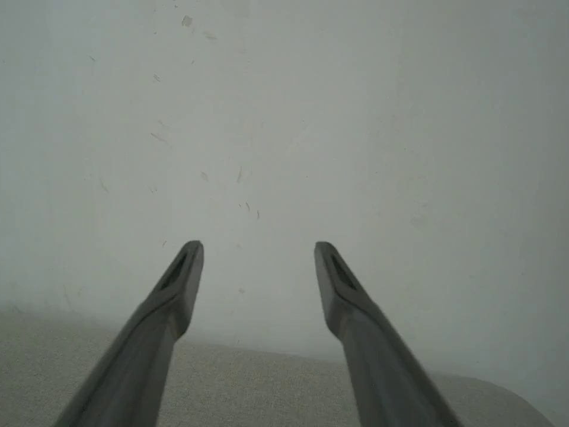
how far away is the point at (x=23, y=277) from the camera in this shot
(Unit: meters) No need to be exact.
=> Approx. 0.56 m
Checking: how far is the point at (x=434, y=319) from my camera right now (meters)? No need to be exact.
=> Approx. 0.51 m
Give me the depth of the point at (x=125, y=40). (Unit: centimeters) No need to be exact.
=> Approx. 45 cm
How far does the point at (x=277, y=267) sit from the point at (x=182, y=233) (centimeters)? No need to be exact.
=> Approx. 18 cm
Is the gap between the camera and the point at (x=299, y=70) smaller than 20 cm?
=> No
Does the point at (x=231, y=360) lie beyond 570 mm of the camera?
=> No
